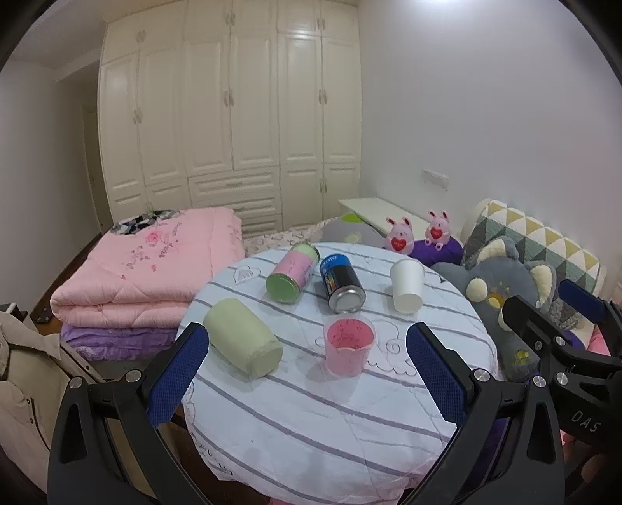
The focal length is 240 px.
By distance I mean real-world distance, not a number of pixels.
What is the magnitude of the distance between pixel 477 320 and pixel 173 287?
2.965 ft

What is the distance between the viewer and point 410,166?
153.6 cm

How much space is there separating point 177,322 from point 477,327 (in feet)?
2.982

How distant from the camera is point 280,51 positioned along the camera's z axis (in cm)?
146.0

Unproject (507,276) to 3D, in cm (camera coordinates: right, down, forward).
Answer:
(71.8, 7.4, 62.9)

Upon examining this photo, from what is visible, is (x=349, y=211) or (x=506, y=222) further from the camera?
(x=349, y=211)

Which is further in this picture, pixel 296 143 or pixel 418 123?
pixel 296 143

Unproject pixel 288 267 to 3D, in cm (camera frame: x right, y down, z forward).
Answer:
(-3.2, 2.0, 43.0)

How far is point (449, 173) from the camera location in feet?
3.937

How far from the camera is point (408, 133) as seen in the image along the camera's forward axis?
144.7 cm

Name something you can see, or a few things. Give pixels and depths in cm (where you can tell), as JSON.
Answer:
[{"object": "pink cup", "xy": [349, 346]}, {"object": "blue can", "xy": [342, 288], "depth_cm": 38.5}, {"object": "round table", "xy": [311, 420], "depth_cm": 23.5}, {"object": "pink-and-green can", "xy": [292, 272], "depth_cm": 41.9}, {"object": "pale green cup", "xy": [243, 342], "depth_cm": 28.1}, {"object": "folded pink quilt", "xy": [152, 268], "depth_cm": 82.9}]

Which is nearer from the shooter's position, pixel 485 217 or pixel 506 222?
pixel 506 222

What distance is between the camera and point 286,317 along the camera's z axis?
15.91 inches

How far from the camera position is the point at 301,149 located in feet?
6.373

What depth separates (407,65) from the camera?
120.3cm

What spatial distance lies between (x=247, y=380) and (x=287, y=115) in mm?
2004

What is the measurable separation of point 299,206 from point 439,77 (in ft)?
5.266

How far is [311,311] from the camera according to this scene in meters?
0.416
